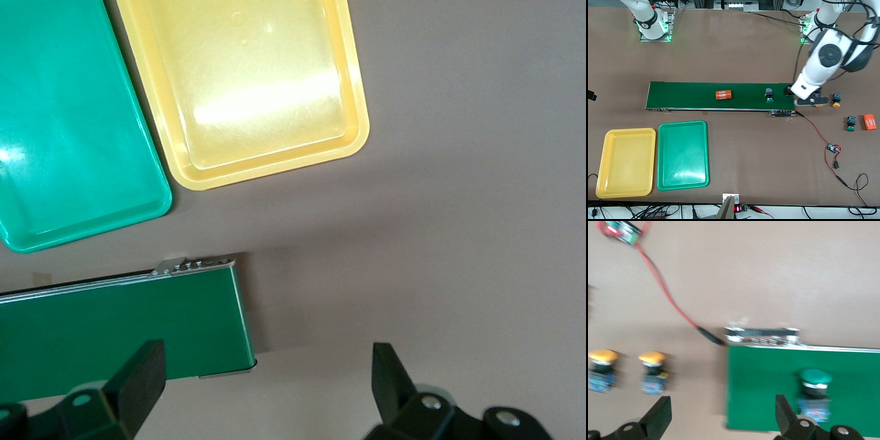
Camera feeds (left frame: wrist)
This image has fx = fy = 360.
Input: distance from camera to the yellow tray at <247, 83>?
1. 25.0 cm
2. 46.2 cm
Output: 2. 46.2 cm
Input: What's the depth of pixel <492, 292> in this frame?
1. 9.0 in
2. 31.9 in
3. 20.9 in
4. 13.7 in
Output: 3. 20.9 in
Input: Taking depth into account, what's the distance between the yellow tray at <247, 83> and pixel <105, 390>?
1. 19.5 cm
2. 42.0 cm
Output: 2. 42.0 cm
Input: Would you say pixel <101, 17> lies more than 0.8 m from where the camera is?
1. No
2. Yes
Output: 1. No
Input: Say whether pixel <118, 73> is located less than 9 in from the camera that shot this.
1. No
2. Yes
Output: 1. No
